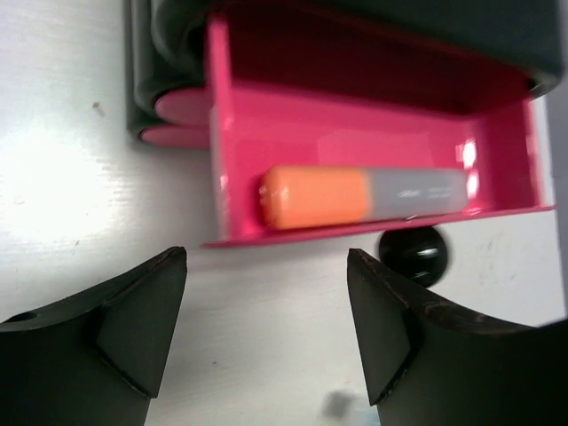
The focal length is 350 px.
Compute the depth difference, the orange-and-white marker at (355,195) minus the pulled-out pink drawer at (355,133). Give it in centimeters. -2.7 centimeters
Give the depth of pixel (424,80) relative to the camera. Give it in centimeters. 15.5 centimeters
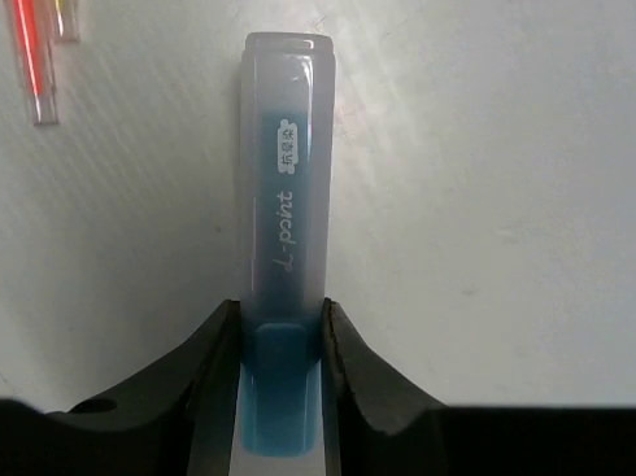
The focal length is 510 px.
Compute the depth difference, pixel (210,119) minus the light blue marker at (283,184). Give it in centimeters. 3.2 centimeters
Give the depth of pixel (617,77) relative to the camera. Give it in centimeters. 17.4 centimeters
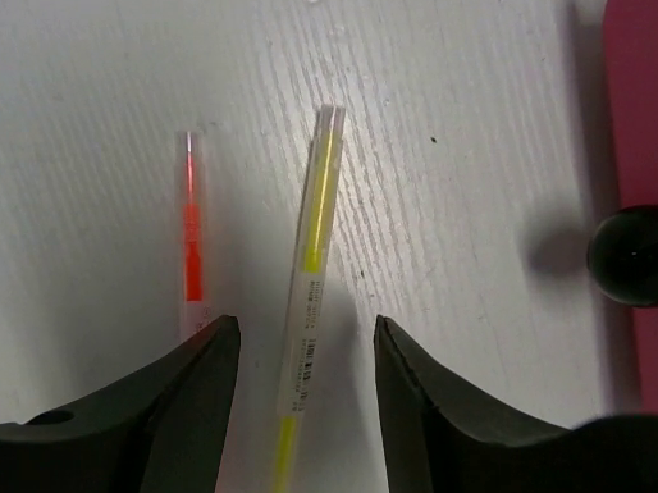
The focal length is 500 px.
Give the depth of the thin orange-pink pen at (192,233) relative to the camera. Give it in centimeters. 16.2 centimeters
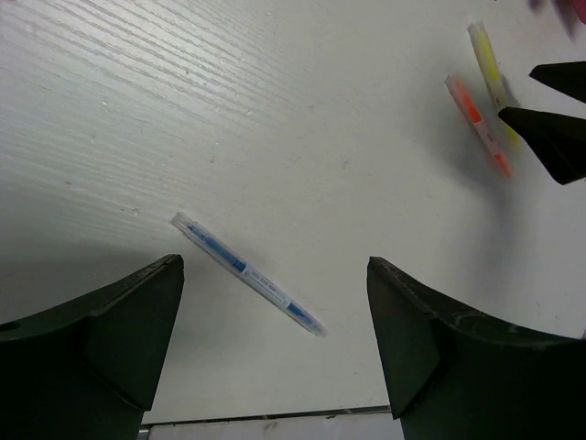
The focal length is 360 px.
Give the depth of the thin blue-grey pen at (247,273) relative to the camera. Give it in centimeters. 23.8 centimeters
